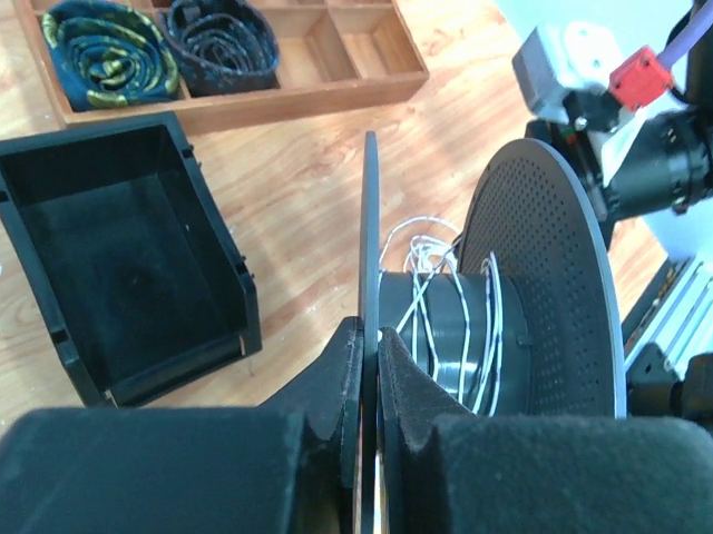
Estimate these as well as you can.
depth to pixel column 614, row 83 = 209 millimeters
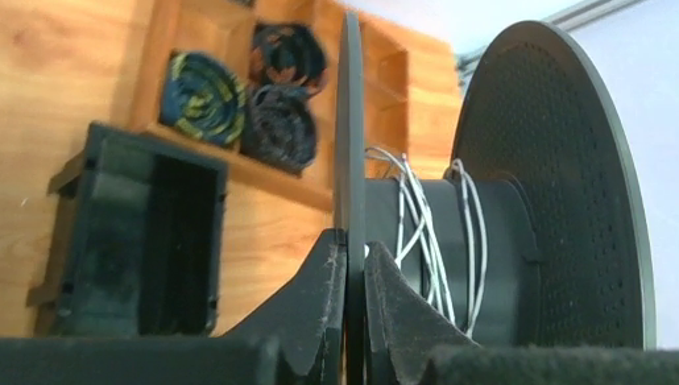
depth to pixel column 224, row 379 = 33 millimeters
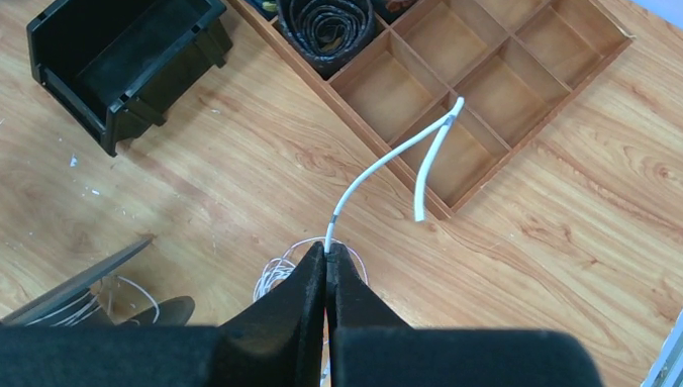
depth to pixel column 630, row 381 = 428 millimeters
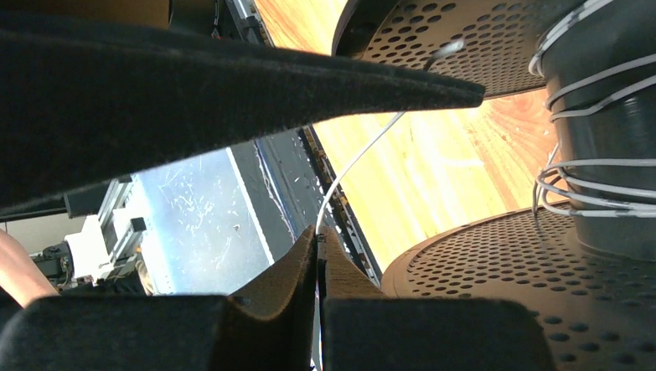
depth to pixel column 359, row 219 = 323 millimeters
